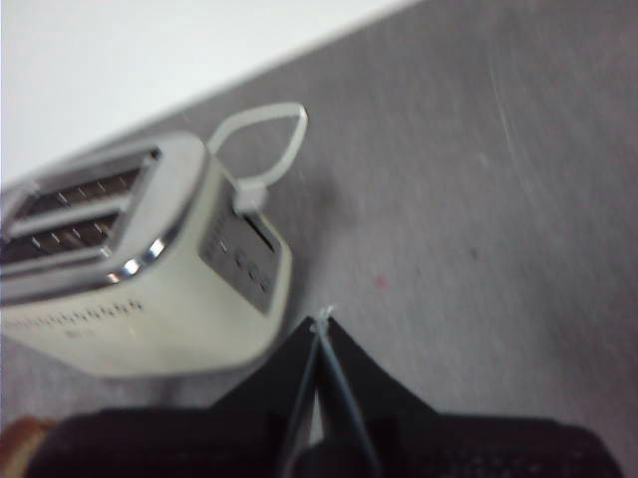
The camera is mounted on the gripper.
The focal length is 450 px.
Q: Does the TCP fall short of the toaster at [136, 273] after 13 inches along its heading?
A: no
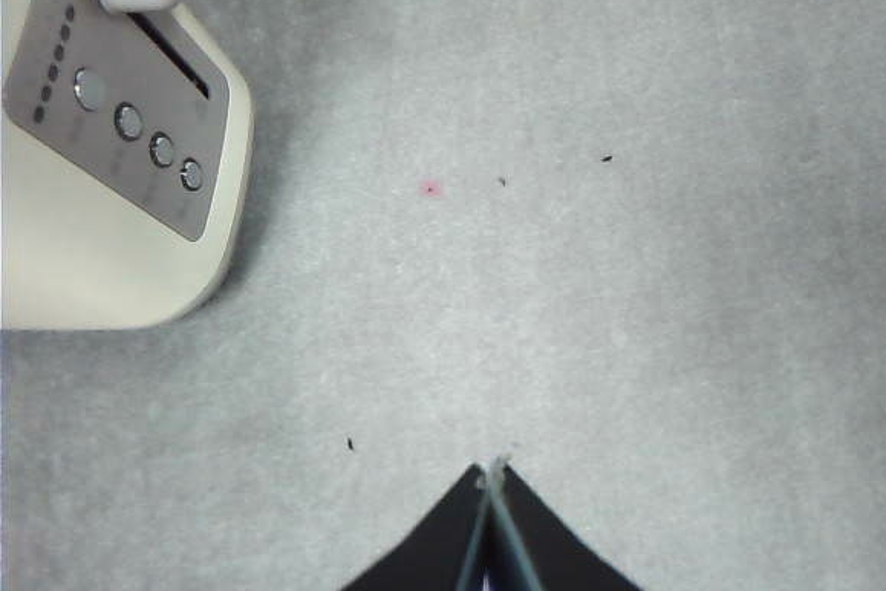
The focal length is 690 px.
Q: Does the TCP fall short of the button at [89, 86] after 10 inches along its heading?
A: no
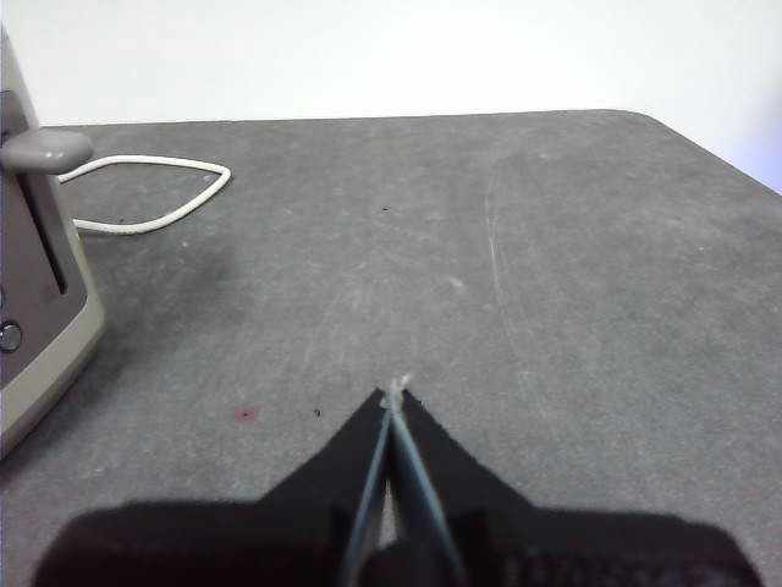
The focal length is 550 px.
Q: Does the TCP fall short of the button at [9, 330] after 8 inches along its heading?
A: no
